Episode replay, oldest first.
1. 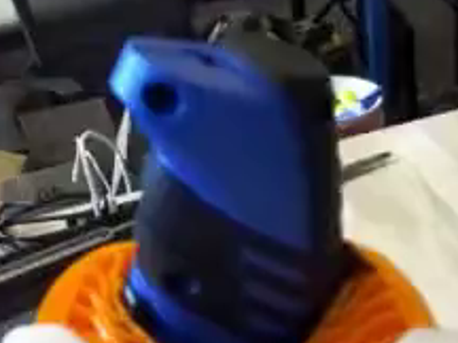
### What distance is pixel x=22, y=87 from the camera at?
Depth: 2.00 meters.

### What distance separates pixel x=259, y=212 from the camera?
Roughly 0.14 meters.

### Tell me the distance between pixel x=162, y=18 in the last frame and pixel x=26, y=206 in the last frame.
That's roughly 1.20 meters.

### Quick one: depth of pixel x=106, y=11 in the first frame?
About 1.99 meters from the camera.

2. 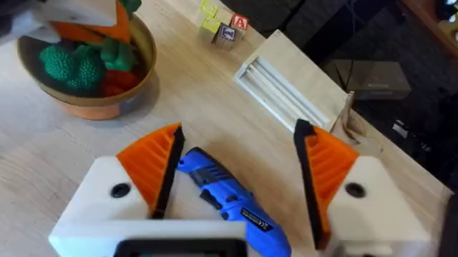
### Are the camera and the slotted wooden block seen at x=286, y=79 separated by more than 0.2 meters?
Yes.

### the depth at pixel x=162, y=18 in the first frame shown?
Around 2.03 meters.

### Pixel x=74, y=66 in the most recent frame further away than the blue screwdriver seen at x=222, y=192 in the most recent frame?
No.

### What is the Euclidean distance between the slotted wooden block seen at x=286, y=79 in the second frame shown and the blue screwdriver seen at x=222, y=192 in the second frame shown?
Looks like 0.23 meters.

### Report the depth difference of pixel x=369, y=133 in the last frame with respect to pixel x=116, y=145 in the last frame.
Just about 0.13 meters.

